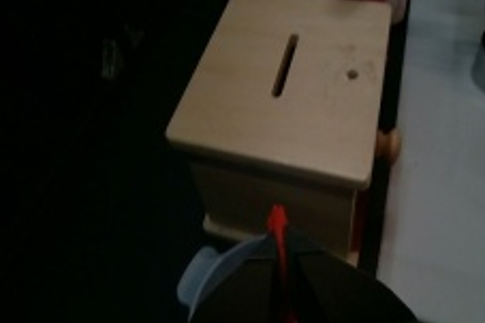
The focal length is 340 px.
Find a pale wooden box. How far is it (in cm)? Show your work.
Location: (289, 97)
Opposite edges: (181, 101), (375, 133)
Size in pixels = sqrt((375 - 181)^2 + (133 - 101)^2) = 197 px
Real size ≈ 15.5 cm
Distance from the camera = focal length * real size / size in pixels = 340 * 15.5 / 197 = 26.8 cm
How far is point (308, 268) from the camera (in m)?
0.103
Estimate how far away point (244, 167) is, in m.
0.260
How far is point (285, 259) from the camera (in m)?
0.123
